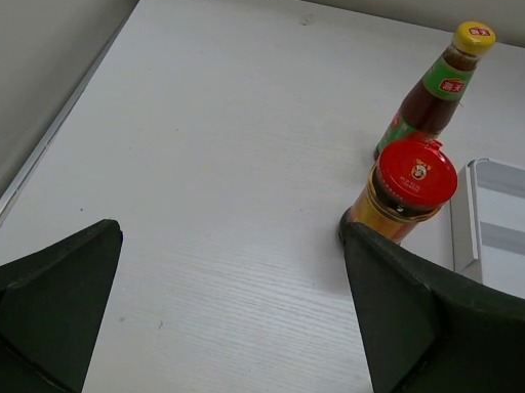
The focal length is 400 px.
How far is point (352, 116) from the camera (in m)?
0.54
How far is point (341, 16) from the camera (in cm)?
65.7
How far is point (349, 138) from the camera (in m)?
0.52
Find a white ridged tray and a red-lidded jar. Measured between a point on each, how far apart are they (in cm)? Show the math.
White ridged tray: at (515, 216), depth ≈ 46.6 cm
Red-lidded jar: at (412, 178), depth ≈ 32.2 cm
Gap in the image plane ≈ 18.6 cm
Depth gap = 46.6 − 32.2 = 14.4 cm
Distance = √(gap in the image plane² + depth gap²) = √(18.6² + 14.4²) = 23.5 cm
